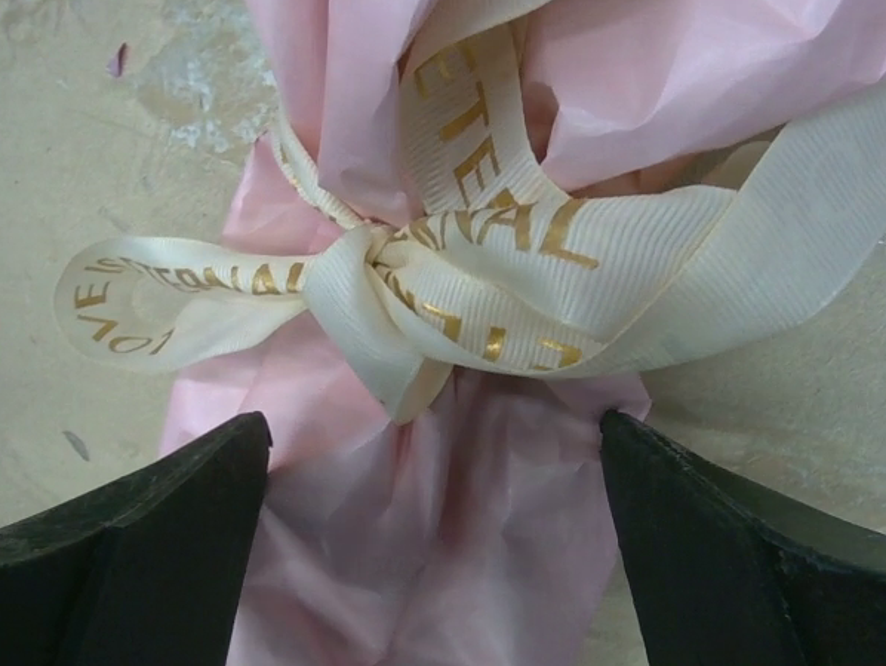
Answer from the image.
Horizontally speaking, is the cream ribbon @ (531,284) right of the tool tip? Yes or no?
Yes
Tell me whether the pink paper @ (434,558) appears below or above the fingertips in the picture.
Below
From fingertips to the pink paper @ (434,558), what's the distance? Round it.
2 cm
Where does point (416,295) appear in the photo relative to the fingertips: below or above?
Above
